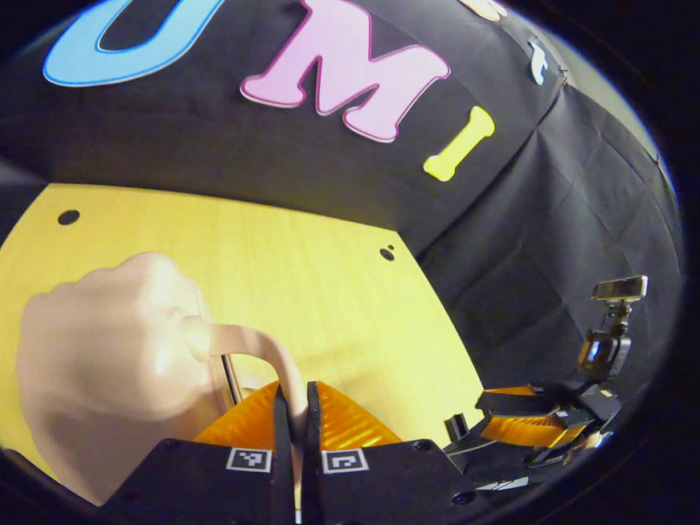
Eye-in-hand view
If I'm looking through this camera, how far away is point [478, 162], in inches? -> Approximately 23.6 inches
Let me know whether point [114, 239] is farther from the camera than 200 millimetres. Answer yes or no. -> Yes
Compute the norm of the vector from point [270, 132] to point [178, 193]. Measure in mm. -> Approximately 256 millimetres
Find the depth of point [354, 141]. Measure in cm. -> Approximately 47.4 centimetres
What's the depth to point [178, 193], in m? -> Approximately 0.454 metres
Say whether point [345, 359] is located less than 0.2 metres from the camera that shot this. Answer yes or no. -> No
